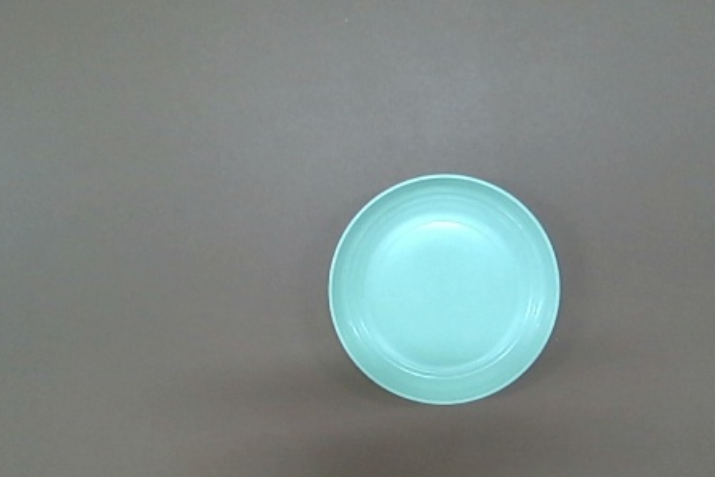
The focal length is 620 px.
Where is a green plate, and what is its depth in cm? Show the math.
Position in the image: (445, 293)
Edge pixels: (330, 289), (558, 289)
Apparent span = 558 - 330 = 228 px
True span ≈ 19.5 cm
Distance from the camera = focal length · true span / apparent span = 620 · 19.5 / 228 = 53.0 cm
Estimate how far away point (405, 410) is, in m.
0.58
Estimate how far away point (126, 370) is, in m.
0.58
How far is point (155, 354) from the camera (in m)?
0.57
